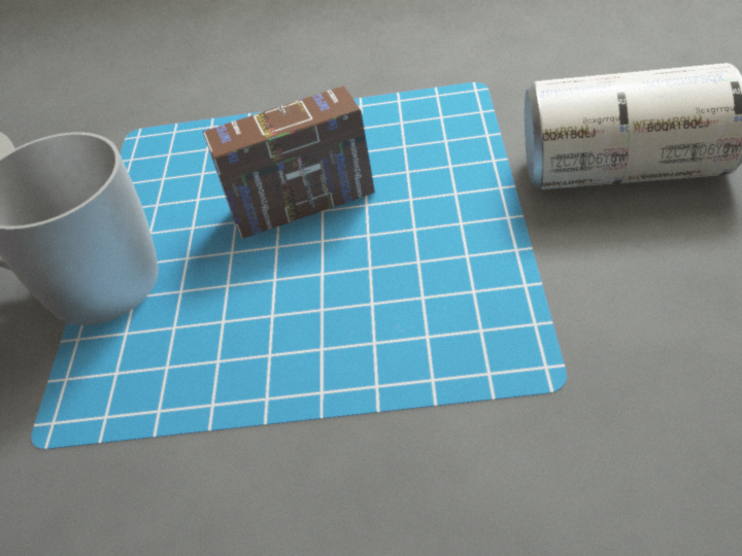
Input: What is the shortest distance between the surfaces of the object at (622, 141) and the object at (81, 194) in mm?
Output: 234
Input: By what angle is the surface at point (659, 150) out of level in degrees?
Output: 80
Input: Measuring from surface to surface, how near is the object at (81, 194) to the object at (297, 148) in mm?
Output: 48
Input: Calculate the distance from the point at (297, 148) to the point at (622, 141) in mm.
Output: 191
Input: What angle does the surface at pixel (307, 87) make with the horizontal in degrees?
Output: 0
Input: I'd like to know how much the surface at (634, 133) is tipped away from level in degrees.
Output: 59
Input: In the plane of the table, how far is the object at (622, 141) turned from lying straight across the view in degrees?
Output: 2
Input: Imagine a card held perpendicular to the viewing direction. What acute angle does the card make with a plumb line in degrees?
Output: 45
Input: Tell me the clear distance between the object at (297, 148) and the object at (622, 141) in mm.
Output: 101
